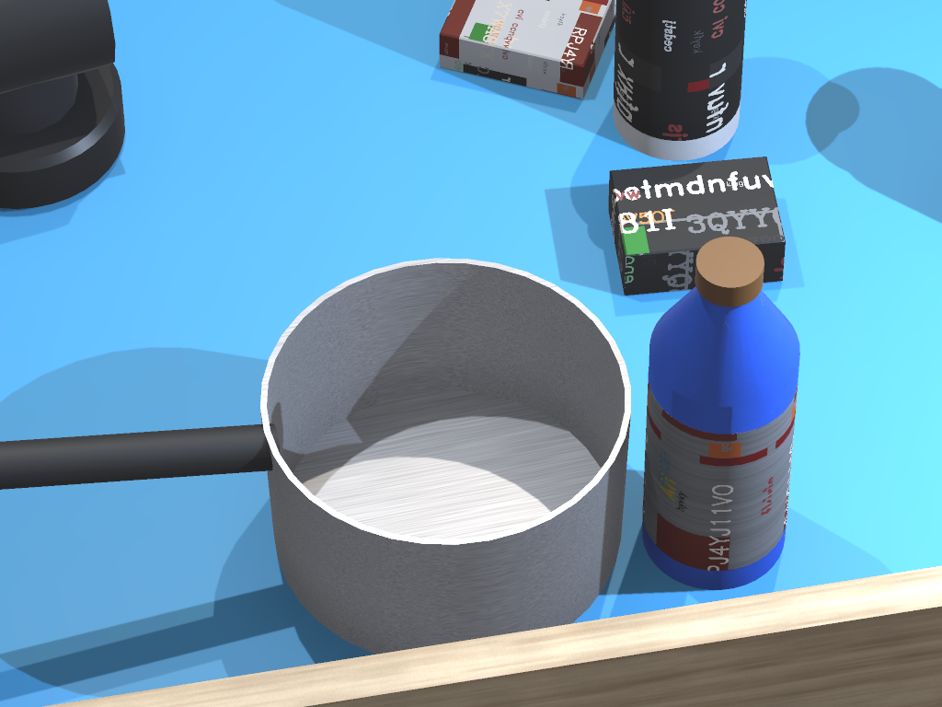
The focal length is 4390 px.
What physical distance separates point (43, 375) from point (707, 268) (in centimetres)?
38.2

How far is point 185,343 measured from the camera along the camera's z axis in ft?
7.08

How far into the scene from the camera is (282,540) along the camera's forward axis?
2.04 metres

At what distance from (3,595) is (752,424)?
1.201 feet

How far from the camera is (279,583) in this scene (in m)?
2.06

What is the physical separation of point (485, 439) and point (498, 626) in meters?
0.13

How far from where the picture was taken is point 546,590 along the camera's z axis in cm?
200.7

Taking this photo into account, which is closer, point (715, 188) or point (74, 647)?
point (74, 647)

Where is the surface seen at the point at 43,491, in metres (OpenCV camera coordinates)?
(-0.204, 0.066, 2.098)

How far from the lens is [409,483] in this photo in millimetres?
2094

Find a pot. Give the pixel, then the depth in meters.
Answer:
[416, 452], 2.107 meters

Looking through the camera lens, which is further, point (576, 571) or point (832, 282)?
point (832, 282)

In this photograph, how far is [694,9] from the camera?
2.15 metres

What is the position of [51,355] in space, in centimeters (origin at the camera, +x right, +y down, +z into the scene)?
(-20.5, 0.1, 215.2)

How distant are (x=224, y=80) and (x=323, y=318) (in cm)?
25.5

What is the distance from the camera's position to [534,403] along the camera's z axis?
2.12 metres

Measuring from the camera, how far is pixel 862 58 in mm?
2279
